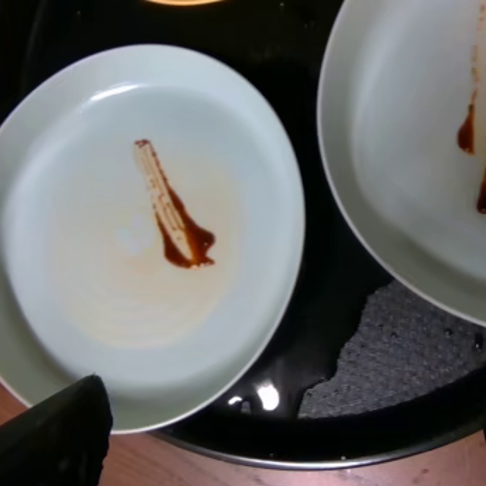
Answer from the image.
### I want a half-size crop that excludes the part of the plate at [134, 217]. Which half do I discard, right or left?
left

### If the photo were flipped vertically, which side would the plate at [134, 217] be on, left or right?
left

